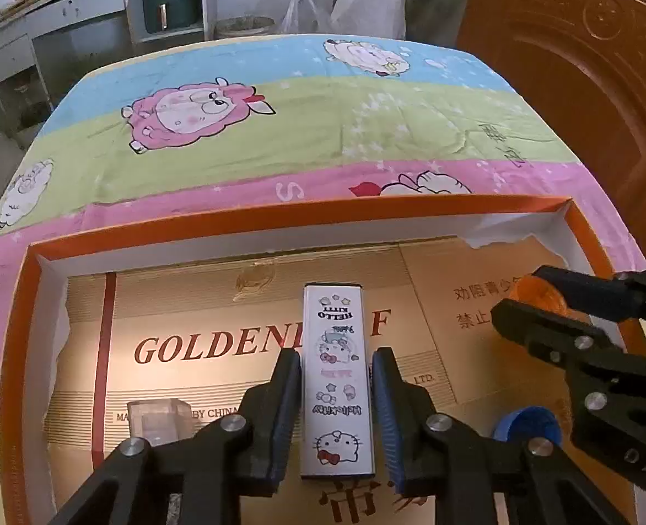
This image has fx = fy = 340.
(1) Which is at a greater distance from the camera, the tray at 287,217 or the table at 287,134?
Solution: table
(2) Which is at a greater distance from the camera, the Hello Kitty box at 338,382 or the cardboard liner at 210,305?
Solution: cardboard liner
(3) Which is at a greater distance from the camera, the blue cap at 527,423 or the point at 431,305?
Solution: point at 431,305
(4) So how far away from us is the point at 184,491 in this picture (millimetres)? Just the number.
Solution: 53
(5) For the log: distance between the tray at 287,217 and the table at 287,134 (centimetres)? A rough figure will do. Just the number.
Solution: 10
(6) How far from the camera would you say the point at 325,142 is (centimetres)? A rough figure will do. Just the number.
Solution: 22
